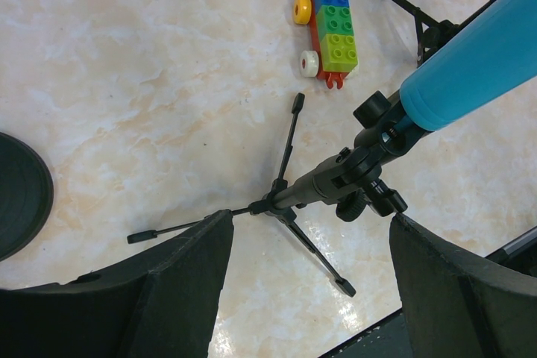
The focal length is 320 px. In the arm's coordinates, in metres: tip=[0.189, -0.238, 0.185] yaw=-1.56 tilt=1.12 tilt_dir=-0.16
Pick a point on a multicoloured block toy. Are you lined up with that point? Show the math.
Multicoloured block toy: pixel (327, 63)
Spot straight below the gripper: (247, 237)
Offset right in the image ≈ 0.066 m
Offset up in the image ≈ 0.170 m
Image right, in the arm's axes = (cos(yaw), sin(yaw)) = (cos(-1.56), sin(-1.56)) = (0.011, -1.000)
Image up, in the arm's axes = (-sin(yaw), cos(yaw)) = (1.000, 0.011)
Move = offset right * image right + offset up * image up = 0.066 * (0.011, -1.000) + 0.170 * (1.000, 0.011) = (0.171, -0.064) m
Goal = tip + move = (0.189, -0.238) + (0.171, -0.064) = (0.360, -0.302) m
Distance to move = sqrt(0.171^2 + (-0.064)^2) = 0.183 m
Lined up (within 0.02 m)? 0.183 >= 0.02, so no
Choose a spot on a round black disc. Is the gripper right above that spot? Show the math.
Round black disc: pixel (18, 174)
Spot straight below the gripper: (247, 237)
Offset right in the image ≈ -0.181 m
Offset up in the image ≈ 0.043 m
Image right, in the arm's axes = (cos(yaw), sin(yaw)) = (cos(-1.56), sin(-1.56)) = (0.011, -1.000)
Image up, in the arm's axes = (-sin(yaw), cos(yaw)) = (1.000, 0.011)
Move = offset right * image right + offset up * image up = -0.181 * (0.011, -1.000) + 0.043 * (1.000, 0.011) = (0.041, 0.181) m
Goal = tip + move = (0.189, -0.238) + (0.041, 0.181) = (0.230, -0.057) m
Distance to move = sqrt(0.041^2 + 0.181^2) = 0.186 m
Lined up (within 0.02 m)? 0.186 >= 0.02, so no
